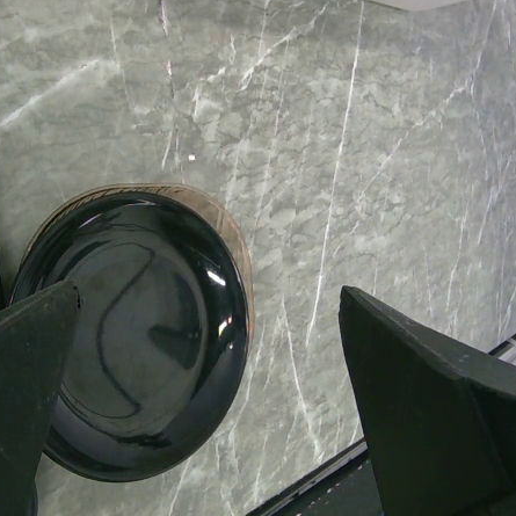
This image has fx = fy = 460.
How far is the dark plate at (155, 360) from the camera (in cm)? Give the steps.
Physical size ≈ 14.8 cm
Opposite edges: (105, 197), (168, 468)
Size in pixels = √((168 - 105)² + (468 - 197)²) = 278 px
Distance from the camera = focal length · physical size / size in pixels = 460 · 14.8 / 278 = 24.5 cm
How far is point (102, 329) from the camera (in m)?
0.246
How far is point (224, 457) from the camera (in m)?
0.311
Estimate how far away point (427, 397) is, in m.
0.083
